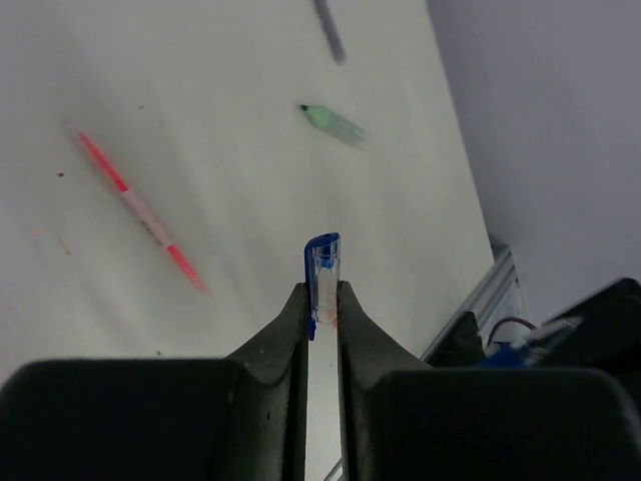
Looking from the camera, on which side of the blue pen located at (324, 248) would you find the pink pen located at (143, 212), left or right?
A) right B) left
B
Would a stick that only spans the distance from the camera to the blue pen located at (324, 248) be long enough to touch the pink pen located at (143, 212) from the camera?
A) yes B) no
B
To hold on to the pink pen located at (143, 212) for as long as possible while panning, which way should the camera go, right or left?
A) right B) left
B
